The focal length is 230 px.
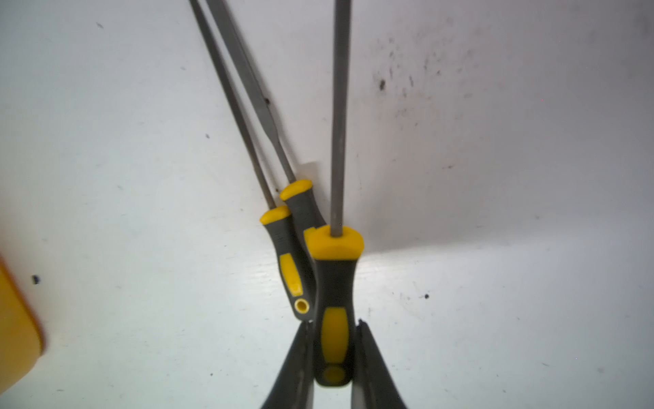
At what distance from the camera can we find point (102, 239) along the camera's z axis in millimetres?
155

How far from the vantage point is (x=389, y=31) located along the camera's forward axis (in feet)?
0.323

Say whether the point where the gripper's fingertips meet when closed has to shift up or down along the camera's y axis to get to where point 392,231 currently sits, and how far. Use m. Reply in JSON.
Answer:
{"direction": "up", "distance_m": 0.037}

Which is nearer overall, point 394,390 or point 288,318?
point 394,390

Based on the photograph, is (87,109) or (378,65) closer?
(378,65)

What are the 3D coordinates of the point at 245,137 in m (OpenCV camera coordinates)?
(-0.042, -0.032, 0.120)

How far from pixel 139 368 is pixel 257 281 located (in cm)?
13.8

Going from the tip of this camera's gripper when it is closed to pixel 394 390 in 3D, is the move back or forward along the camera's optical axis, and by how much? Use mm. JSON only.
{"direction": "back", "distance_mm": 33}

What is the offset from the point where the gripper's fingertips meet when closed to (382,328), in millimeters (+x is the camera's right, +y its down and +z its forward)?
(32, 18, 41)

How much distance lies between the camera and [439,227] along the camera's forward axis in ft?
0.380

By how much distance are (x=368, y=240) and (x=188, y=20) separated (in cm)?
13.5

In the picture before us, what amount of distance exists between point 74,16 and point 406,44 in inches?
6.62

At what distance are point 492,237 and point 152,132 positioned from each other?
0.188 m

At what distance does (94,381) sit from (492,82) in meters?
0.345

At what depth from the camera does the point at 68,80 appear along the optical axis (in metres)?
0.129

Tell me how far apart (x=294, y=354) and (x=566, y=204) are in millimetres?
131

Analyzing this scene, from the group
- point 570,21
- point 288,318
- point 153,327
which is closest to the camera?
point 570,21

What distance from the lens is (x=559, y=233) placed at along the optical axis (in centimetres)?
10.8

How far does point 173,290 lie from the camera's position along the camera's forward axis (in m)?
0.156

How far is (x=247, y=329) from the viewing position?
0.154 m

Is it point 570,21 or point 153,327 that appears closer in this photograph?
point 570,21

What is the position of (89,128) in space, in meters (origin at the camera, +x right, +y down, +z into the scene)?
(-0.140, -0.041, 0.134)

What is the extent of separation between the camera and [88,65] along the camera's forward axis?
12.5cm

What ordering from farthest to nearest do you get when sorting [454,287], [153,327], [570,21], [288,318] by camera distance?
1. [153,327]
2. [288,318]
3. [454,287]
4. [570,21]

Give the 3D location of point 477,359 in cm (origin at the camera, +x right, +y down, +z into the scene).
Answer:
(8.6, 8.4, 13.2)

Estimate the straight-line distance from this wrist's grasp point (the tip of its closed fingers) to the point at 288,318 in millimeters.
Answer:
60

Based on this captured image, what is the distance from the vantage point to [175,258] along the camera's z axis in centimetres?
14.9
